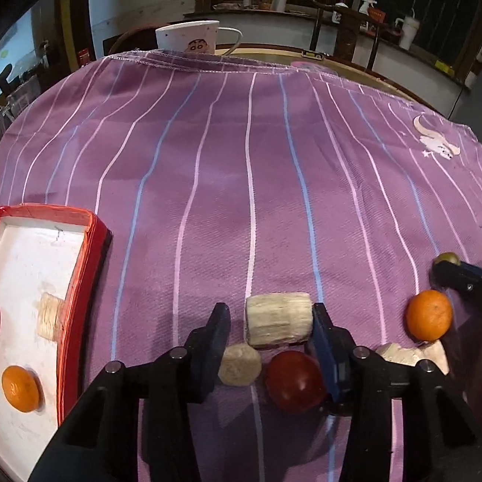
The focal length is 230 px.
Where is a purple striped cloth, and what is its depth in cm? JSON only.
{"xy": [271, 167], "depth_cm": 18.3}
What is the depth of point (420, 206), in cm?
19.0
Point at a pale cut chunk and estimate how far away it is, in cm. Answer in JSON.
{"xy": [278, 324], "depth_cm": 10.8}
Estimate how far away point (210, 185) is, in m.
0.17
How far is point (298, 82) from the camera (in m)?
0.26
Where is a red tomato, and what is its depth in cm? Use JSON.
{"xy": [295, 379], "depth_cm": 9.3}
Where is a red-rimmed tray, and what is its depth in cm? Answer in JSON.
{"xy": [97, 237], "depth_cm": 11.6}
